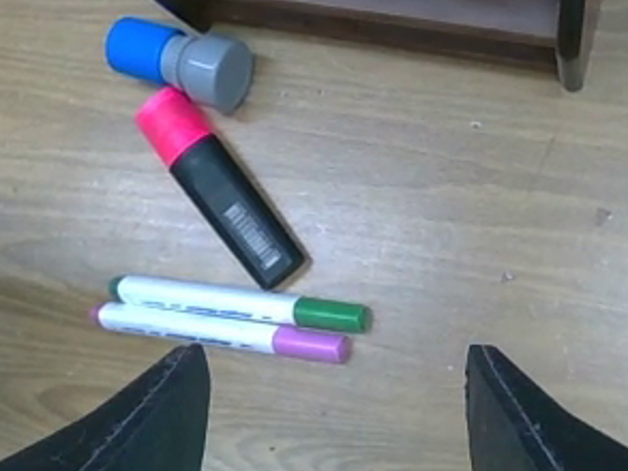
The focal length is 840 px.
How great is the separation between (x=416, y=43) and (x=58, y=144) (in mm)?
186

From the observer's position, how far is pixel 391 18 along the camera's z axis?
0.34 m

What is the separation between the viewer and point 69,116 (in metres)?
0.43

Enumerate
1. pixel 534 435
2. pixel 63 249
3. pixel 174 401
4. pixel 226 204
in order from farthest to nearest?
pixel 63 249, pixel 226 204, pixel 174 401, pixel 534 435

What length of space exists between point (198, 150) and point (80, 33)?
10.5 centimetres

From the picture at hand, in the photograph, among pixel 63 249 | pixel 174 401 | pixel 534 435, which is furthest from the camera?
pixel 63 249

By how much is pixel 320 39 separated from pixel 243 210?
8.9cm

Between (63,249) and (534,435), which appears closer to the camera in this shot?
(534,435)

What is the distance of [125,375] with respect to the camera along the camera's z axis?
40.0 centimetres

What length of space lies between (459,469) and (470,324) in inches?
2.40

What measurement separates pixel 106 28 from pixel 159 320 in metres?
0.15

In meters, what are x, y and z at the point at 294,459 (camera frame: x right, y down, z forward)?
(-0.008, 0.098, 0.369)

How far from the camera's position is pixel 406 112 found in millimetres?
376

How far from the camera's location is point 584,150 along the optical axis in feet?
1.14

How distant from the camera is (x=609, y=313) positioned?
33.6 centimetres

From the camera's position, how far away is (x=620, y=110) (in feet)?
1.14

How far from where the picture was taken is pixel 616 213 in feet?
1.12

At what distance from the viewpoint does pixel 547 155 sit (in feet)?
1.16

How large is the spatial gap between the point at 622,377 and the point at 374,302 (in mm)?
108

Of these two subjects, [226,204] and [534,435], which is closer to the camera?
[534,435]

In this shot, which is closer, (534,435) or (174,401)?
(534,435)

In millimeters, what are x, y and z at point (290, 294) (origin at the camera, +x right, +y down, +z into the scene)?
(-10, 27, 379)

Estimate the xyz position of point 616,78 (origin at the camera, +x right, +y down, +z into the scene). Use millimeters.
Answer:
(128, -66, 349)
